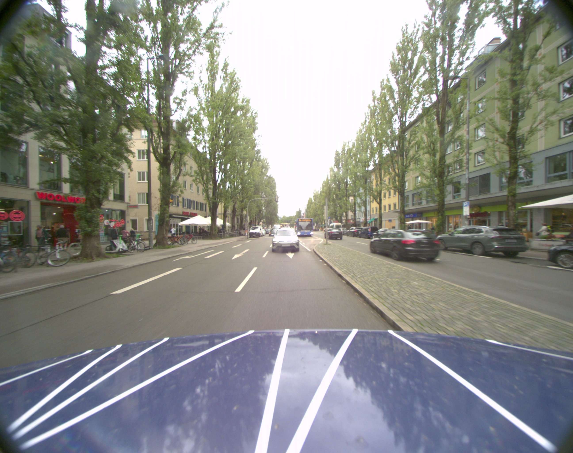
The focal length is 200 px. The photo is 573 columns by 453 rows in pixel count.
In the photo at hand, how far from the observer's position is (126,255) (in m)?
12.7

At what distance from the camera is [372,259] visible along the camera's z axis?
9358 mm

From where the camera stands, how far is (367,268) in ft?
24.0

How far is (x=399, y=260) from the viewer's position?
29.2 ft

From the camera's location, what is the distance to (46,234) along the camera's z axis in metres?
13.6

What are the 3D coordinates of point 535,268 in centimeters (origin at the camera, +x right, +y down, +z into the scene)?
(991, 160, 804)

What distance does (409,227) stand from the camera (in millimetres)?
32473

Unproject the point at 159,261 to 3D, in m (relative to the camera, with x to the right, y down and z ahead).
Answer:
(-6.92, 1.77, 10.84)

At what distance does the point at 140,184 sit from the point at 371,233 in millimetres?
32098

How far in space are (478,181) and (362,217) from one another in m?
37.7

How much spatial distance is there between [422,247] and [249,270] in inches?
260

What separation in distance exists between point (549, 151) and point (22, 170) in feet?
130

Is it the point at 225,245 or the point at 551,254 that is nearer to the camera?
the point at 551,254

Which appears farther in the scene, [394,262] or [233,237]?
[233,237]

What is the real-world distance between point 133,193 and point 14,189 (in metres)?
15.7

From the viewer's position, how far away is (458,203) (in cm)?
2343

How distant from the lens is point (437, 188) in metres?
19.9

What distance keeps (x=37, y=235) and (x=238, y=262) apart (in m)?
14.8

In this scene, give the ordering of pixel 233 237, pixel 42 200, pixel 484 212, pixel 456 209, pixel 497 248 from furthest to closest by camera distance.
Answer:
1. pixel 233 237
2. pixel 456 209
3. pixel 484 212
4. pixel 42 200
5. pixel 497 248

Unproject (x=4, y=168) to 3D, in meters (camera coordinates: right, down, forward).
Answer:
(-18.29, -3.86, 13.01)

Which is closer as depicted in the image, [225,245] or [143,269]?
[143,269]

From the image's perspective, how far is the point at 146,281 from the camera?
22.1 feet

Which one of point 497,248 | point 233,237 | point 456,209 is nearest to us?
point 497,248
